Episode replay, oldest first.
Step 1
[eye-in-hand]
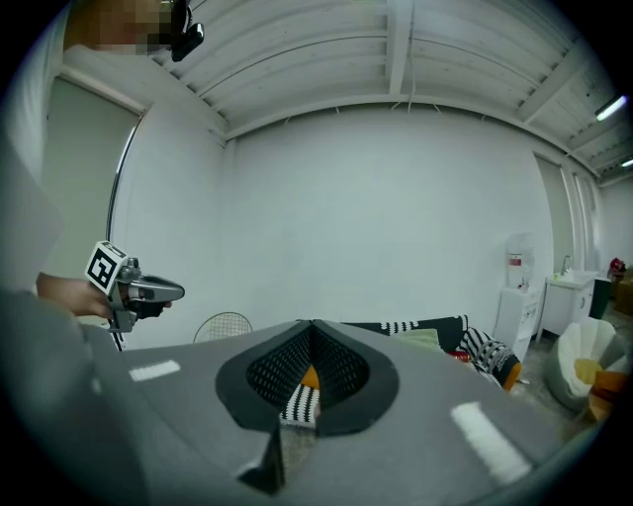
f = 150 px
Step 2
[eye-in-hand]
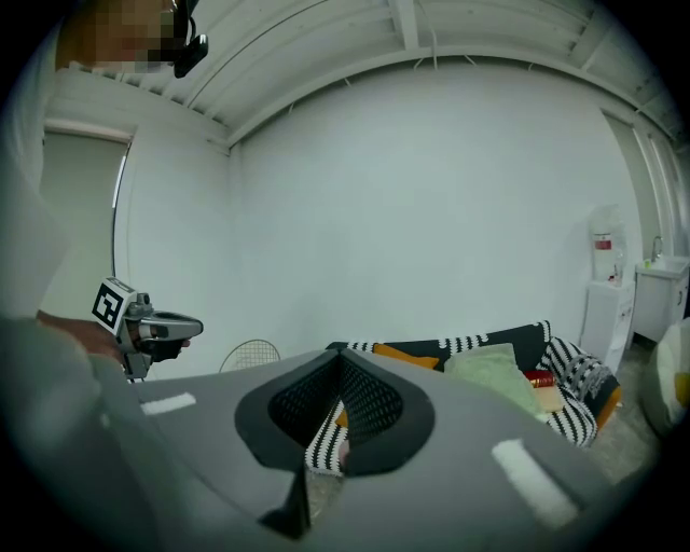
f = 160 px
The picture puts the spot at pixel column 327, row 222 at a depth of 120 cm.
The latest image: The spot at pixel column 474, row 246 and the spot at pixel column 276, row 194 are 163 cm apart.
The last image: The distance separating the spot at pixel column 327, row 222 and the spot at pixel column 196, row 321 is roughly 109 cm.
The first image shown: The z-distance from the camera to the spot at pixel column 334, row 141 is 134 cm.
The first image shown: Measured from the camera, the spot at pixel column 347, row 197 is 131 cm away.
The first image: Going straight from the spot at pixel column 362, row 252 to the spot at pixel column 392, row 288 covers 41 cm.
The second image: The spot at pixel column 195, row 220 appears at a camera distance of 118 cm.
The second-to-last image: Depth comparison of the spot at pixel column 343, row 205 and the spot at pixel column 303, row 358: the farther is the spot at pixel column 343, row 205.
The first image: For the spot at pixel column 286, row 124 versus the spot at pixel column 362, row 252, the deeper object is the spot at pixel column 286, row 124.
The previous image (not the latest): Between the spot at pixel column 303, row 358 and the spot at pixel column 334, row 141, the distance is 177 cm.
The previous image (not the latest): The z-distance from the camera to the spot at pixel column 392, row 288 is 120 cm.
